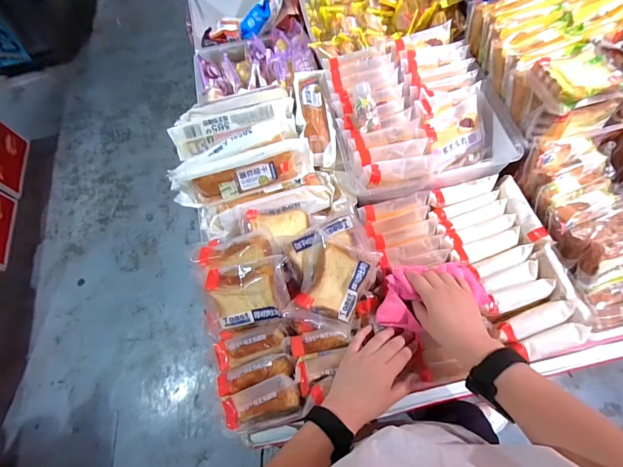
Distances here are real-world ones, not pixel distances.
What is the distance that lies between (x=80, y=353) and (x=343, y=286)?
1269 mm

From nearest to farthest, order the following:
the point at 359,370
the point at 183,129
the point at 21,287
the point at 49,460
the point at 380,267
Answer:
the point at 359,370, the point at 380,267, the point at 183,129, the point at 49,460, the point at 21,287

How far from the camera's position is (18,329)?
1.34 m

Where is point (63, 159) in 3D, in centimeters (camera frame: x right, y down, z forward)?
(-124.4, -37.1, 171.5)

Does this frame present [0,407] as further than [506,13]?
Yes

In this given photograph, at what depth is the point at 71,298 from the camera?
4.544ft

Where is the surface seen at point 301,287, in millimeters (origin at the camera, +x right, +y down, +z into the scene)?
(-15, 85, 535)

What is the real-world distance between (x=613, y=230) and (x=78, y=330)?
1644 millimetres

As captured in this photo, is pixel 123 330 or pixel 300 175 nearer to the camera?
pixel 300 175

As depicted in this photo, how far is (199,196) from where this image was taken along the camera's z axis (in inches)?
24.22

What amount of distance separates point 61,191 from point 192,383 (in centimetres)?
111.8

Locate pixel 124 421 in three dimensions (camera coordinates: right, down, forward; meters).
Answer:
(-0.666, 0.670, 1.219)

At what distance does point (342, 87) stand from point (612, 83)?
410 mm

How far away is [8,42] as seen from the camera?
1997mm

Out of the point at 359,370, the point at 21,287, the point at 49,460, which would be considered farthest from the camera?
the point at 21,287

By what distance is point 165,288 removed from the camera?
1.44 metres

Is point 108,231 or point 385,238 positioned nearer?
point 385,238

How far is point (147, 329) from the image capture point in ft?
4.48

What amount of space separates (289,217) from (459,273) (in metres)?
0.29

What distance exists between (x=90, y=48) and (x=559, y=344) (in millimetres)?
2752

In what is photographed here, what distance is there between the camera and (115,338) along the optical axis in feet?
4.36

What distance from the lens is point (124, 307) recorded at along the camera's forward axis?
1.39 meters

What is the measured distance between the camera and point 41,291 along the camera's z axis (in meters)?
1.37
